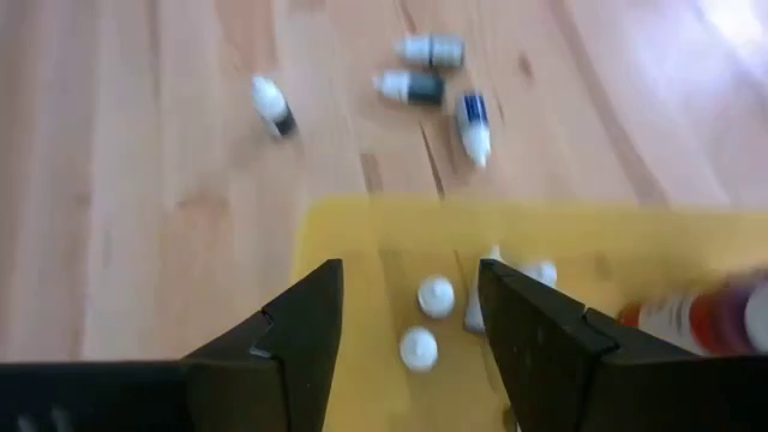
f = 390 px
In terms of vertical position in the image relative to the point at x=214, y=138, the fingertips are further down.
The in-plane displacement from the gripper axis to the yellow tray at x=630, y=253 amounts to 14 cm right and 5 cm down.
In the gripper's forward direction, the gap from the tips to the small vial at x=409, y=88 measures 17 cm.
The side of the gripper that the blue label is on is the right.
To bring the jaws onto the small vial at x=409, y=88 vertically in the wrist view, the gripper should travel 4 cm up.
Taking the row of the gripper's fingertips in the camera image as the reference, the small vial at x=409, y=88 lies above it.
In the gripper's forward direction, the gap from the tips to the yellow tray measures 11 cm.
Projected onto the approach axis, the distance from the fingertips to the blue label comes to 16 cm.
